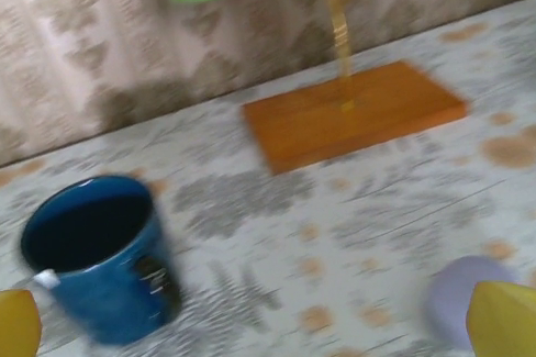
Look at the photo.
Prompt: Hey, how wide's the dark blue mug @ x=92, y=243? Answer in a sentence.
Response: The real-world width of the dark blue mug @ x=92, y=243 is close to 7.3 cm.

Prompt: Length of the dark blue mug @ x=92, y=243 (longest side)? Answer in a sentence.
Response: A ruler laid along the dark blue mug @ x=92, y=243 would read about 11.3 cm.

